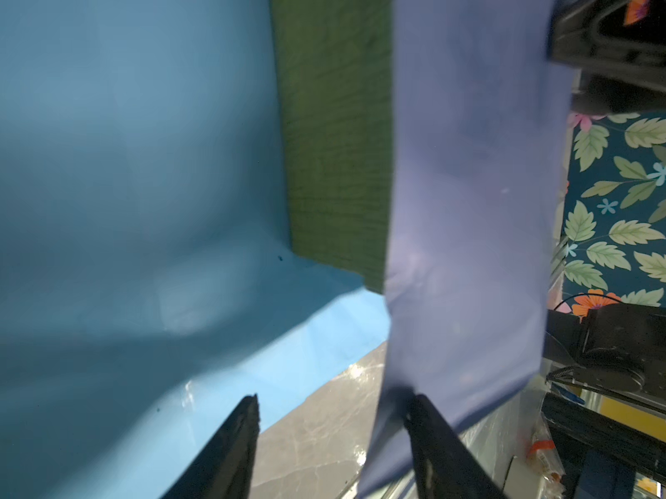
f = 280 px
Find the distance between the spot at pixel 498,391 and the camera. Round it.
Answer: The camera is separated from the spot at pixel 498,391 by 14 cm.
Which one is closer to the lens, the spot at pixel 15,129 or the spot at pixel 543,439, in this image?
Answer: Looking at the spot at pixel 15,129 and the spot at pixel 543,439, what sits nearer the lens is the spot at pixel 15,129.
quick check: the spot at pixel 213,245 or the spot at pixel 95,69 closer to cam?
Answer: Between the spot at pixel 213,245 and the spot at pixel 95,69, the one that comes first in depth is the spot at pixel 95,69.
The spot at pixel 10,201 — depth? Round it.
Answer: The camera sees the spot at pixel 10,201 at a depth of 7 cm.
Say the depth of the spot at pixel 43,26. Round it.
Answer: The spot at pixel 43,26 is at a depth of 7 cm.
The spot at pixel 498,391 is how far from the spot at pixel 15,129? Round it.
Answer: Measured in 3D, the distance from the spot at pixel 15,129 to the spot at pixel 498,391 is 20 cm.
